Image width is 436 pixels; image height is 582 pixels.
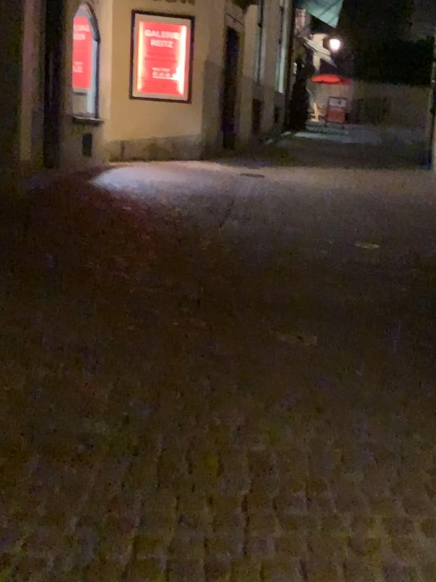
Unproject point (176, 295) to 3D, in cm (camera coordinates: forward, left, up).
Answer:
(485, 25, -3)

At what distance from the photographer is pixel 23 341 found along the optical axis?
3.93m

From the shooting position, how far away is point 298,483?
267 cm

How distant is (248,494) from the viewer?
260cm

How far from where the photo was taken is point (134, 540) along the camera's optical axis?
235 centimetres

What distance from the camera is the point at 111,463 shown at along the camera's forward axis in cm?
281

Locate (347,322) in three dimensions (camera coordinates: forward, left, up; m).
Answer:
(4.43, -0.71, -0.17)

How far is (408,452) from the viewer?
289 cm

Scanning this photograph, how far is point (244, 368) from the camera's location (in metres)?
3.75

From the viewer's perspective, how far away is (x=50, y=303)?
453cm

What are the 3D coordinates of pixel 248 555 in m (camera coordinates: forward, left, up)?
(2.26, -0.09, -0.73)

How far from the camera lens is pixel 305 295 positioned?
491cm

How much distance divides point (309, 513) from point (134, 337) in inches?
72.0
